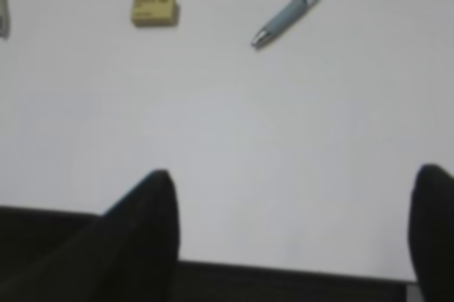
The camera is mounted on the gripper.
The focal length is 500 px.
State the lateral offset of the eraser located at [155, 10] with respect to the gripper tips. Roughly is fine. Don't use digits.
Left by ten centimetres.
